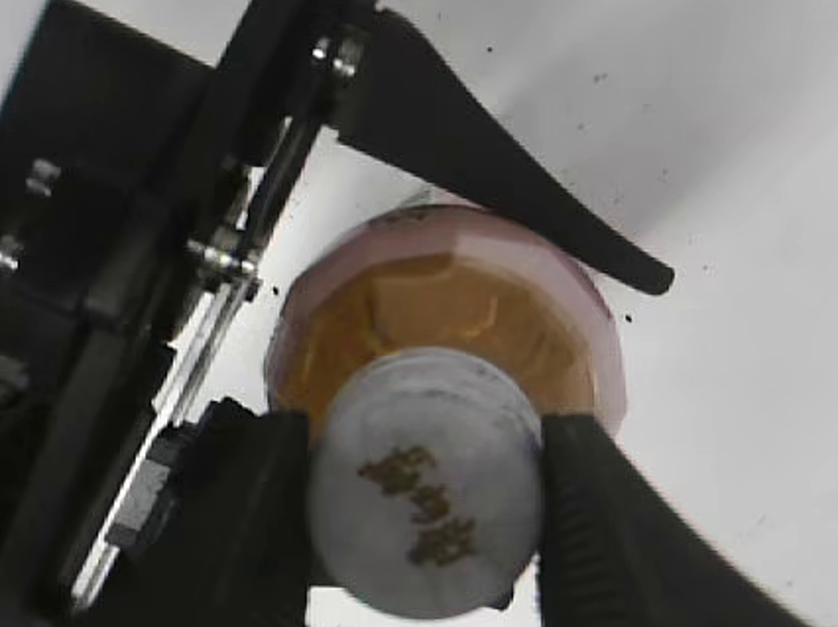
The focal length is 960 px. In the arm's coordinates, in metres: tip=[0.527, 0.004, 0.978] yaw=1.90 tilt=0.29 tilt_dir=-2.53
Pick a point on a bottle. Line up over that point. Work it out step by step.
Bottle: at (445, 329)
Spot straight below the gripper: (430, 489)
Offset right in the picture ≈ 0.000 m
Offset up in the picture ≈ 0.016 m
Picture right, in the arm's axes = (cos(yaw), sin(yaw)) = (cos(1.90), sin(1.90)) = (-0.323, 0.946)
Picture up, in the arm's axes = (-sin(yaw), cos(yaw)) = (-0.946, -0.323)
Move = offset right · picture right + offset up · picture up = 0.000 · (-0.323, 0.946) + 0.016 · (-0.946, -0.323) = (-0.015, -0.005) m
Goal = tip + move = (0.527, 0.004) + (-0.015, -0.005) = (0.512, -0.001) m
Distance to move = √((-0.015)² + (-0.005)²) = 0.016 m
Lined up to begin with (within 0.02 m)? 0.016 < 0.02, so yes
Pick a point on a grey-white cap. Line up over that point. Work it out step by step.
Grey-white cap: at (423, 492)
Spot straight below the gripper: (430, 489)
Offset right in the picture ≈ -0.001 m
Offset up in the picture ≈ 0.004 m
Picture right, in the arm's axes = (cos(yaw), sin(yaw)) = (cos(1.90), sin(1.90)) = (-0.323, 0.946)
Picture up, in the arm's axes = (-sin(yaw), cos(yaw)) = (-0.946, -0.323)
Move = offset right · picture right + offset up · picture up = -0.001 · (-0.323, 0.946) + 0.004 · (-0.946, -0.323) = (-0.003, -0.002) m
Goal = tip + move = (0.527, 0.004) + (-0.003, -0.002) = (0.524, 0.002) m
Distance to move = √((-0.003)² + (-0.002)²) = 0.004 m
Lined up to begin with (within 0.02 m)? 0.004 < 0.02, so yes
